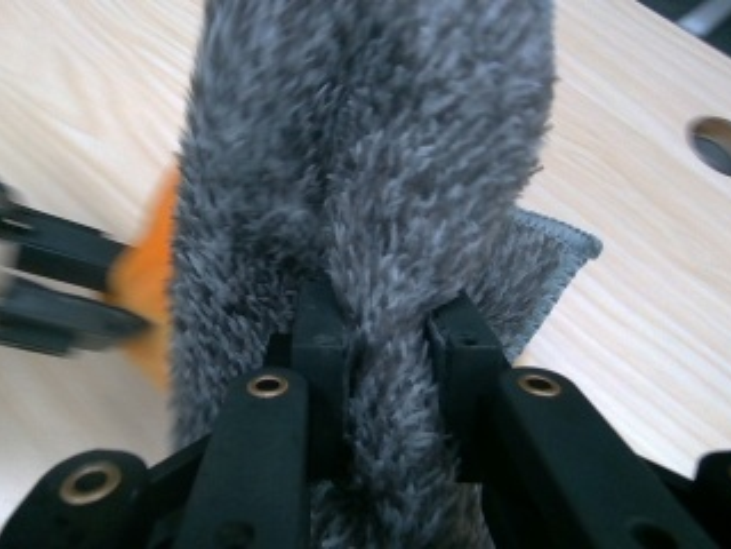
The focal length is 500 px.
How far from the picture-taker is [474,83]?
79 mm

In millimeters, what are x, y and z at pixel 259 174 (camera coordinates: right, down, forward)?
(-19, -17, 85)

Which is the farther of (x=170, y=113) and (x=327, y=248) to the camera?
(x=170, y=113)

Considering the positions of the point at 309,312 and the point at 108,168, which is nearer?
the point at 309,312

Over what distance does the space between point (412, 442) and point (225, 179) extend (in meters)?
0.054

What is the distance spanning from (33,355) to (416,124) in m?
0.197

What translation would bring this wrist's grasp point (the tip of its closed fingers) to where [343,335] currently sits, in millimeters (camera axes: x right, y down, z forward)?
(-5, 2, -29)

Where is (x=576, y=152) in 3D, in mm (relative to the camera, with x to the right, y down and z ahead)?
(125, -73, 304)

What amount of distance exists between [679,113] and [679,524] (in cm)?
35.9

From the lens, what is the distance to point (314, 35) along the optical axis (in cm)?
7.7

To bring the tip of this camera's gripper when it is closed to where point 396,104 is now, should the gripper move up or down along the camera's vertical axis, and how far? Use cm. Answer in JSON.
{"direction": "up", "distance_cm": 3.6}

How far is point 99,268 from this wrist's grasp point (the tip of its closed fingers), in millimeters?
87

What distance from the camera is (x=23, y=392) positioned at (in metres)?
0.190

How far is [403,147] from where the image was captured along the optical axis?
0.081 m

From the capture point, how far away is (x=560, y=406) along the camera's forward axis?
0.068 metres

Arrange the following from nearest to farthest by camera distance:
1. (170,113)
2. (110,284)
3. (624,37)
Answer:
1. (110,284)
2. (170,113)
3. (624,37)

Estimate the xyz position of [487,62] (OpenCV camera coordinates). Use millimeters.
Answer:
(19, -33, 79)

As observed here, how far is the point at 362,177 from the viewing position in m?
0.084

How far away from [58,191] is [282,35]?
208mm

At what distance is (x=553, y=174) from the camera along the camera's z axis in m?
0.293

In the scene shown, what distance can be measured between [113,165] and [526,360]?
0.225 meters

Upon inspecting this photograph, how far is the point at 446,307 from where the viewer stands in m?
0.088

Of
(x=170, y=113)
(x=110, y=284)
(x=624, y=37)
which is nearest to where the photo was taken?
(x=110, y=284)

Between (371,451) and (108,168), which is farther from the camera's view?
(108,168)

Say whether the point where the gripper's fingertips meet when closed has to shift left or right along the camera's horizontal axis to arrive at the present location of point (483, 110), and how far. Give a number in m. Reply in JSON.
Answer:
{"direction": "right", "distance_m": 0.018}

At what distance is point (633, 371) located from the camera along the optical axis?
9.60 inches

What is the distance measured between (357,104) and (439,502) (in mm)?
66
